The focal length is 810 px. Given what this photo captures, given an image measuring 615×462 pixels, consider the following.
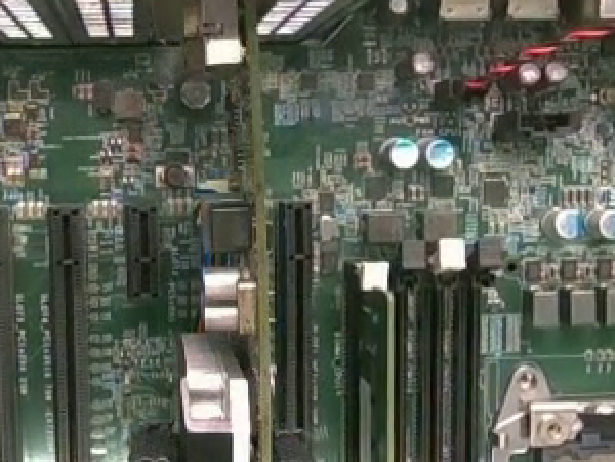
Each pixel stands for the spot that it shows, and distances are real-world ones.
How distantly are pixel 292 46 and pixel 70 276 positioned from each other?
0.088m

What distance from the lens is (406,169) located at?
0.233 m

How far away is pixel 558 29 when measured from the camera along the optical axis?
9.11 inches

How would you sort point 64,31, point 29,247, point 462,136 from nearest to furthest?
point 64,31
point 29,247
point 462,136

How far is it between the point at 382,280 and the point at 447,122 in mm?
52

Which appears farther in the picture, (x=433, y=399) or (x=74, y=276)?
(x=433, y=399)

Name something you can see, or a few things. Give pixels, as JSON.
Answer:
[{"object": "gpu", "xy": [214, 419]}]

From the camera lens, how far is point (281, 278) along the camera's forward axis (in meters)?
0.224

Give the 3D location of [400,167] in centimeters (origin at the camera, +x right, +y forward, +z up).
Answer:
(2.4, 22.3, 1.7)

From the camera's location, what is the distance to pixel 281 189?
226 mm

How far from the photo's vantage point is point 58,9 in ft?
0.528

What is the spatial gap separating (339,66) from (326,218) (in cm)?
4.2

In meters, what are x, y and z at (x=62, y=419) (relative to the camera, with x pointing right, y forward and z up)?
(-0.068, 0.218, -0.053)

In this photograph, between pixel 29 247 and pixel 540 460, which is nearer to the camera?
pixel 29 247

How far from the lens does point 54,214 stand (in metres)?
0.207

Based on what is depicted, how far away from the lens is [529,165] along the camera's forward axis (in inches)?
9.44

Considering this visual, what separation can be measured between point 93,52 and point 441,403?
5.43 inches

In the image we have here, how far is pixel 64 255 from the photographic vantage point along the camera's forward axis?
20.9cm
